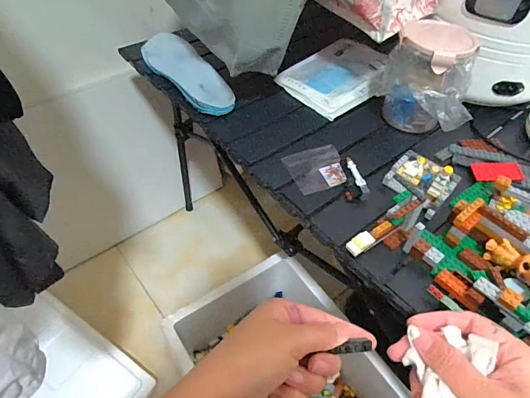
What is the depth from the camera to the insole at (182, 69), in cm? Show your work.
Edges: (149, 38), (232, 110)
Real size across the view: about 19.5 cm
Apparent size = sqrt((232 - 149)^2 + (110 - 38)^2) = 110 px
Focal length: about 380 px
Distance = focal length * real size / apparent size = 380 * 19.5 / 110 = 67.4 cm
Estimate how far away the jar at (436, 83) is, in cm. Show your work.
Edges: (424, 19), (424, 133)
Real size across the view: about 17.1 cm
Apparent size = 133 - 19 = 114 px
Distance = focal length * real size / apparent size = 380 * 17.1 / 114 = 57.0 cm
